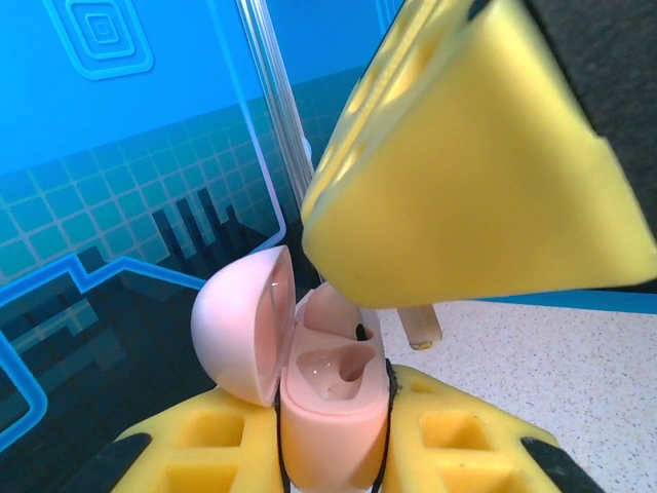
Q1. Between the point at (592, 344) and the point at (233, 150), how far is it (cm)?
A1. 61.3 cm.

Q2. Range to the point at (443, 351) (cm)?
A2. 58.7 cm.

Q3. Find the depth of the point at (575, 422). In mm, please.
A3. 433 mm.

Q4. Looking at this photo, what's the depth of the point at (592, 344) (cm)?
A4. 52.4 cm.

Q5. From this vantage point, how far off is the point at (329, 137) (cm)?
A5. 75.3 cm.

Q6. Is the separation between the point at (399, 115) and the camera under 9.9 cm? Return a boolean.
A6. True

